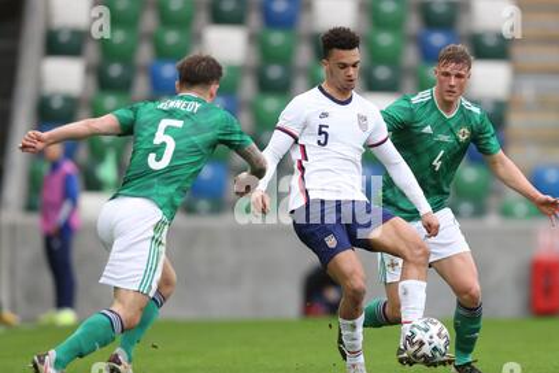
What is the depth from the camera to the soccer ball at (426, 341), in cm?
846.9
